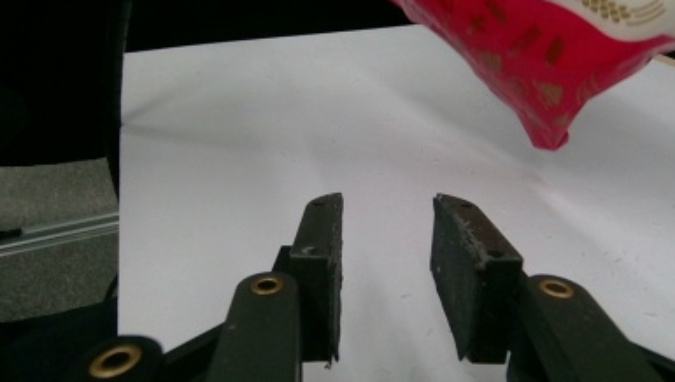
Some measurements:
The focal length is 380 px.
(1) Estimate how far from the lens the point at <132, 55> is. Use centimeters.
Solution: Around 36.9 centimeters.
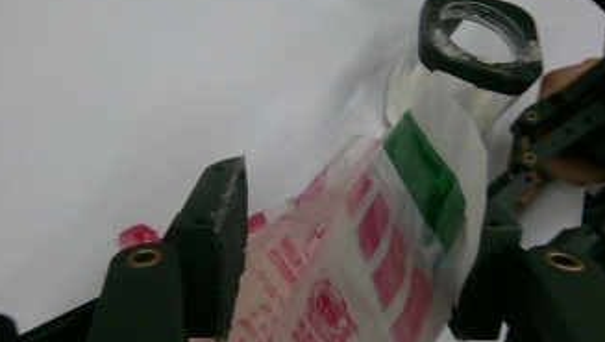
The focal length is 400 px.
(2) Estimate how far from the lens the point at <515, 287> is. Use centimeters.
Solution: Around 7.3 centimeters.
